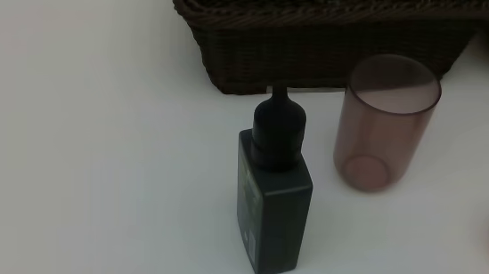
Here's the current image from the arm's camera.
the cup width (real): 65 mm
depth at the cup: 389 mm
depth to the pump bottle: 342 mm
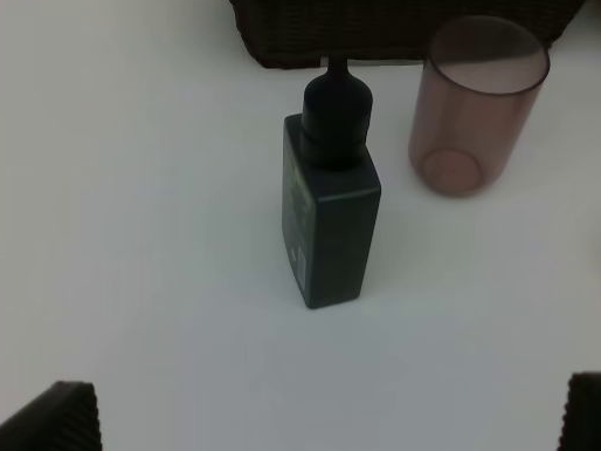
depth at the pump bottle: 335 mm
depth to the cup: 390 mm
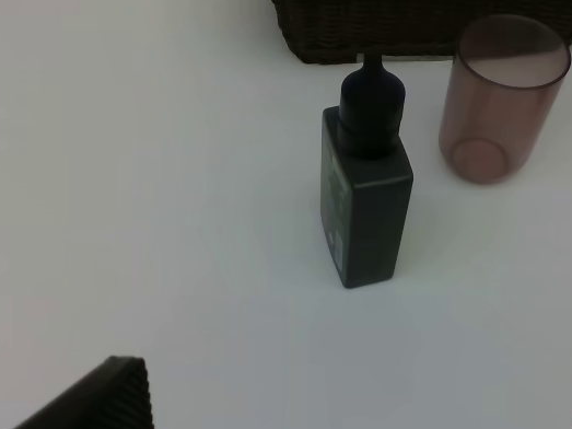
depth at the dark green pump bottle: 342 mm
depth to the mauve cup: 390 mm
